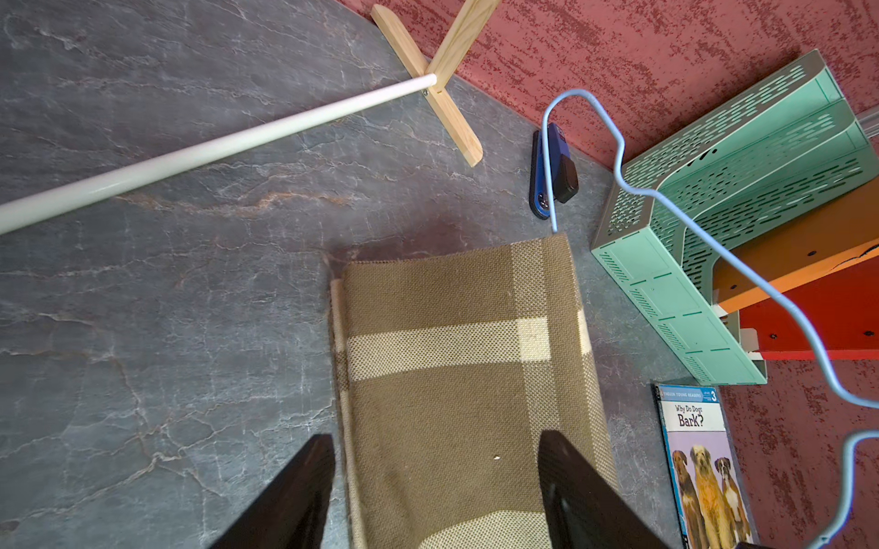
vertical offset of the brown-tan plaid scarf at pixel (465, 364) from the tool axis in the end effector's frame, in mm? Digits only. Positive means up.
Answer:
-60
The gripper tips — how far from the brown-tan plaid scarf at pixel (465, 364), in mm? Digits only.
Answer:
117
